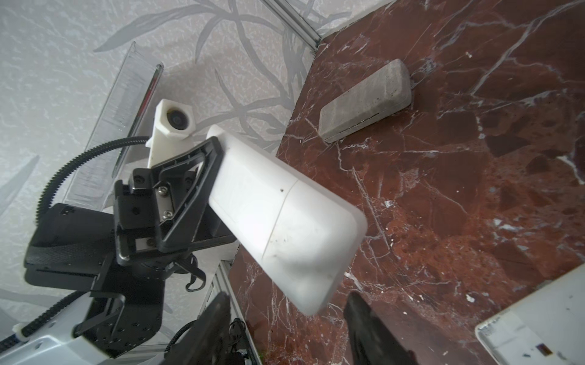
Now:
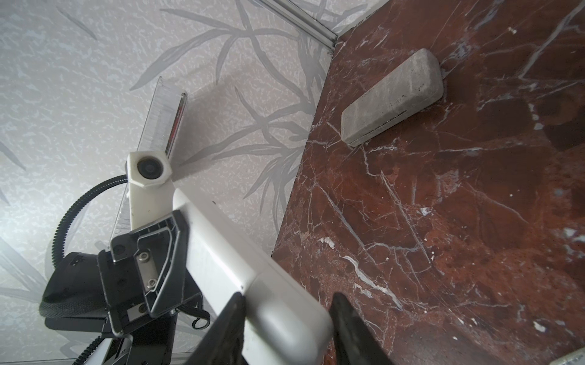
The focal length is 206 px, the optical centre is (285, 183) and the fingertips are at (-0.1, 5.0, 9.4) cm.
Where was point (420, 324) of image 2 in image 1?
[376, 303]
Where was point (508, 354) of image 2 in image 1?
[445, 322]
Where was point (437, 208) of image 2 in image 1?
[398, 201]
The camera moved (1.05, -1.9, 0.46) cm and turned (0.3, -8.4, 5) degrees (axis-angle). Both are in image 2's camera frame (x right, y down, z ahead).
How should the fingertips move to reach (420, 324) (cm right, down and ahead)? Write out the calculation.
Same point in image 1: (376, 303)
Lens distortion: small
Without the rotation = (376, 303) rotated by (-0.3, 8.4, -5) degrees = (427, 304)
Disparity in y = 304 - 324 = -20 px
Pixels from centre = 304 - 183 = 121 px
Depth = (focal length × move down - pixels from centre × move ahead) / disparity = (206 × (-1.9) - 121 × 0.46) / (-20) = (-391.4 - 55.66) / (-20) = -447.06 / (-20) = 22.4 cm
Right of the camera ≈ 14.8 cm
Down from the camera ≈ 14.4 cm
From the fingertips = (right, down, depth) - fingertips = (14.8, 14.4, 22.4) - (-0.1, 5.0, 9.4) = (14.9, 9.4, 13.0) cm
Would closing now pinch that exact spot? no
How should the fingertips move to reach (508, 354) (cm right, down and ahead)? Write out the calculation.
Same point in image 1: (445, 322)
Lens distortion: small
Without the rotation = (445, 322) rotated by (-0.3, 8.4, -5) degrees = (515, 326)
Disparity in y = 326 - 354 = -28 px
Pixels from centre = 326 - 183 = 143 px
Depth = (focal length × move down - pixels from centre × move ahead) / disparity = (206 × (-1.9) - 143 × 0.46) / (-28) = (-391.4 - 65.78) / (-28) = -457.18 / (-28) = 16.3 cm
Right of the camera ≈ 17.8 cm
Down from the camera ≈ 12.6 cm
From the fingertips = (right, down, depth) - fingertips = (17.8, 12.6, 16.3) - (-0.1, 5.0, 9.4) = (17.9, 7.6, 6.9) cm
Would closing now pinch that exact spot? no
